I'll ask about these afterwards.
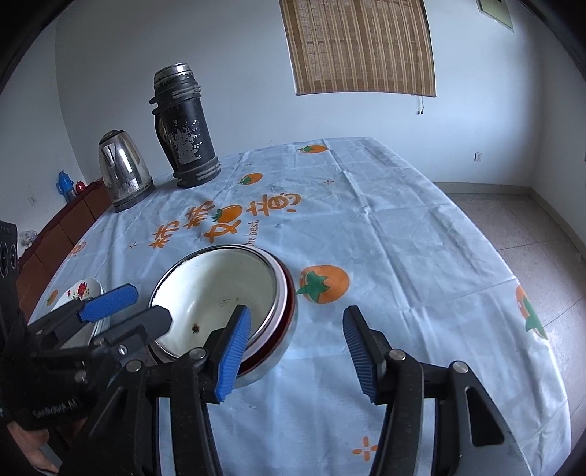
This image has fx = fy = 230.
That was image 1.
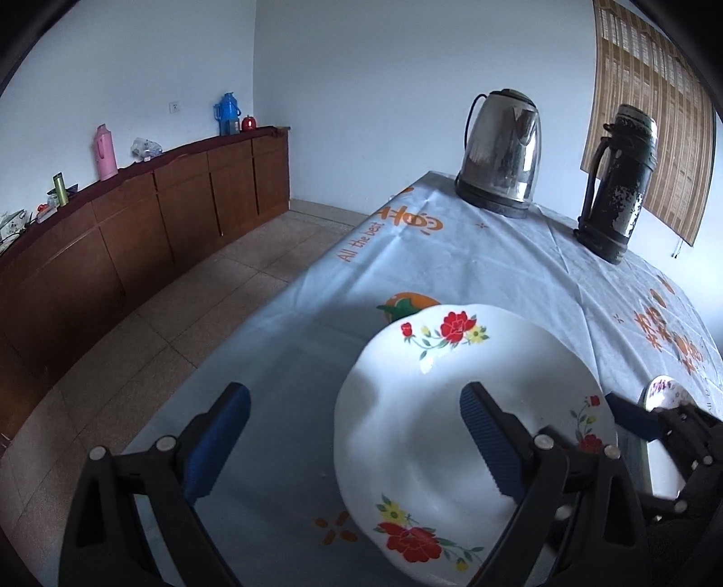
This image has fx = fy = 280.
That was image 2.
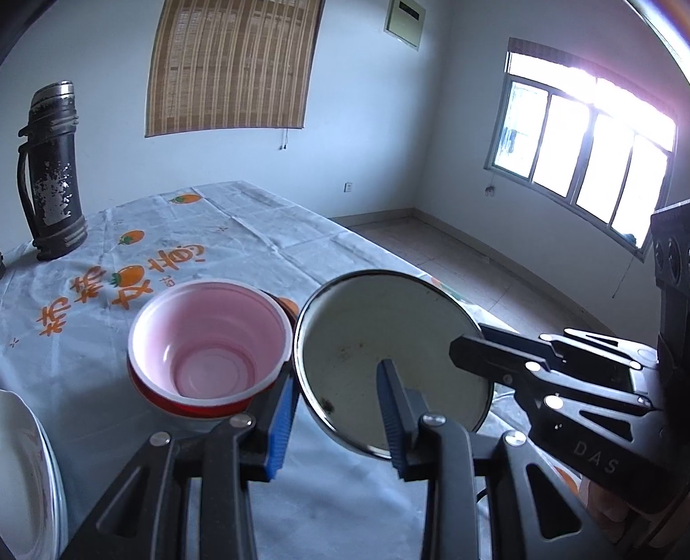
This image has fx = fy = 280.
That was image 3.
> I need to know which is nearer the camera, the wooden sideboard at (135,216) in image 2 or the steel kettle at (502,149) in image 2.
The steel kettle.
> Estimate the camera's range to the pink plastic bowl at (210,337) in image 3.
20.4 centimetres.
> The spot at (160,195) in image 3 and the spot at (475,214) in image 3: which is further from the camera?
The spot at (475,214) in image 3.
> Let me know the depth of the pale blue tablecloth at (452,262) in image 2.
28.4 centimetres.
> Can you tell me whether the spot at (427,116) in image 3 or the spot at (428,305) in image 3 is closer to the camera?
The spot at (428,305) in image 3.
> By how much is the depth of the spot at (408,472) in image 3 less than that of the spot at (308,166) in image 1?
42.9 centimetres.
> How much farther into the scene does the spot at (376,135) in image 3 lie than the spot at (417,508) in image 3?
228.8 centimetres.
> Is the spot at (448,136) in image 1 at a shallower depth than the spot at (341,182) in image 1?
No.
